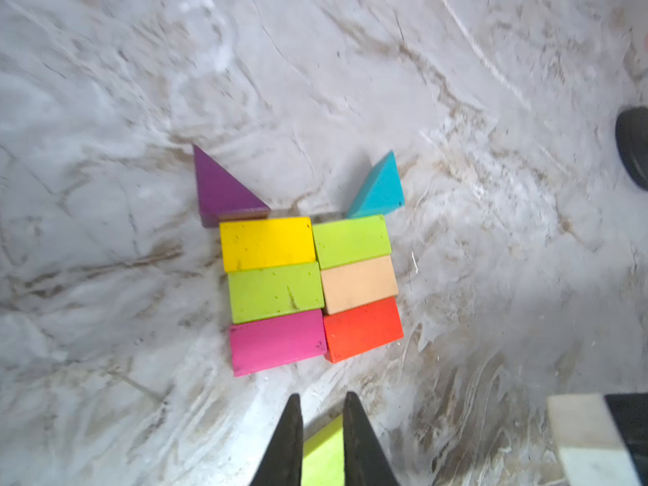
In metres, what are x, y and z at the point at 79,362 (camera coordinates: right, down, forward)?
(-0.134, 0.061, 0.147)

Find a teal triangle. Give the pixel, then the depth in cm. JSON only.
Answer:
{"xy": [380, 190], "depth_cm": 19.9}

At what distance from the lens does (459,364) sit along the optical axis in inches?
9.11

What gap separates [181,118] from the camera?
188 mm

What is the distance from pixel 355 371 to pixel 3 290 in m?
0.210

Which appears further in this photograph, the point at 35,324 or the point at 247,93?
the point at 247,93

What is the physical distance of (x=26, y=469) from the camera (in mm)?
132

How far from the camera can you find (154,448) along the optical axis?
151 millimetres

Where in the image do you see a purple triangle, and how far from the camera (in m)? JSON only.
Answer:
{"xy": [219, 190], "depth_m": 0.159}

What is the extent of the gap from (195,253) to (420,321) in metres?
0.179

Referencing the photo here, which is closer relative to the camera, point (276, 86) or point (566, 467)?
point (566, 467)

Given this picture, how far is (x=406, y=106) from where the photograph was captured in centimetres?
26.0

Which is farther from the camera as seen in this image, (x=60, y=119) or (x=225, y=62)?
(x=225, y=62)

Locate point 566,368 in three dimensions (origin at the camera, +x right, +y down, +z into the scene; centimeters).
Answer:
(24.7, 12.0, 27.5)

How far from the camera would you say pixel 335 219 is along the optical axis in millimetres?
215

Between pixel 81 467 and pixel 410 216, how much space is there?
26.3cm

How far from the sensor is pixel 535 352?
10.40 inches

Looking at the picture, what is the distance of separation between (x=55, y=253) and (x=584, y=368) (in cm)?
46.1

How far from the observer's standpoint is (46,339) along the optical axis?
0.144 metres

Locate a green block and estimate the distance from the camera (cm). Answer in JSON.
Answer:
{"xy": [308, 286], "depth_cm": 18.3}
